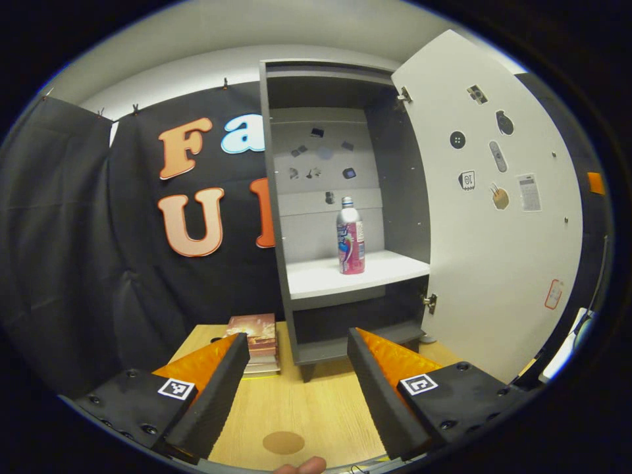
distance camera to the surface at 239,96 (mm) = 795
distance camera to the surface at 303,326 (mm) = 592
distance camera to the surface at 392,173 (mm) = 621
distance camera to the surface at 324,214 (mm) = 712
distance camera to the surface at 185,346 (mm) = 625
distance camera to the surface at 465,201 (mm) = 327
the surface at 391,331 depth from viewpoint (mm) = 507
